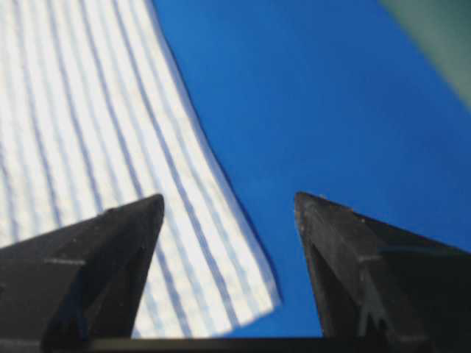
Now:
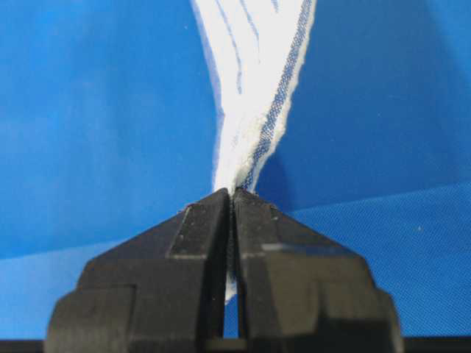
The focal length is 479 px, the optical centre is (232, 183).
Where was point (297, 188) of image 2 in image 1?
out of view
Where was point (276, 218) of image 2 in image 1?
on the gripper
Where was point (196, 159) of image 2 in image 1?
out of view
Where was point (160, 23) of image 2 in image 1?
out of view
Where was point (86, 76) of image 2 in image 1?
out of view
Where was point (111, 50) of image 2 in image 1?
out of view
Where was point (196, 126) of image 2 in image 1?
out of view
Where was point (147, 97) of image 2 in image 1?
out of view
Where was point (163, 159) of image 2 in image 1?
out of view
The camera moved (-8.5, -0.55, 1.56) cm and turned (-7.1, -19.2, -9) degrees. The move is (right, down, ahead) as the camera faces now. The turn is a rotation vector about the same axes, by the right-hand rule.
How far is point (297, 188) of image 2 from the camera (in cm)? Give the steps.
Match in image 1: out of view, so can't triangulate
Depth by eye ~ 30.0 cm
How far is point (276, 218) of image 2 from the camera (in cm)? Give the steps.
Match in image 1: it moves with the camera, so can't triangulate
Depth by eye ~ 10.9 cm
